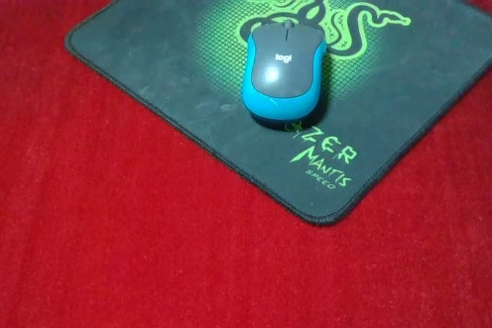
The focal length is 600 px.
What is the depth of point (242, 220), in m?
0.402
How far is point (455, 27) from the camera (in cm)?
48.0
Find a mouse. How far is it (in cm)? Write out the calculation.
Pixel: (283, 71)
Opposite edges: (246, 66), (322, 76)
Size in pixels = sqrt((322 - 246)^2 + (76 - 66)^2) = 77 px
Physical size ≈ 5.4 cm
Distance from the camera = focal length * physical size / size in pixels = 600 * 5.4 / 77 = 42.1 cm
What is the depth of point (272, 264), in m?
0.385
